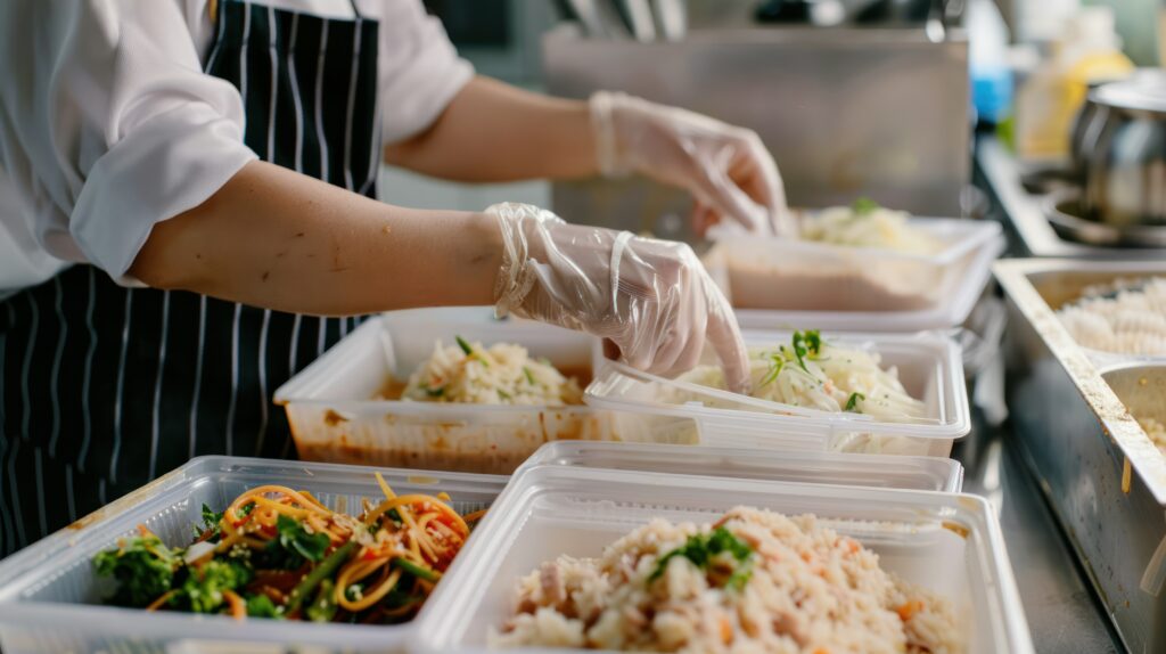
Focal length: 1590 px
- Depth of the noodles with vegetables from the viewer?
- The camera is 63.5 centimetres from the noodles with vegetables.
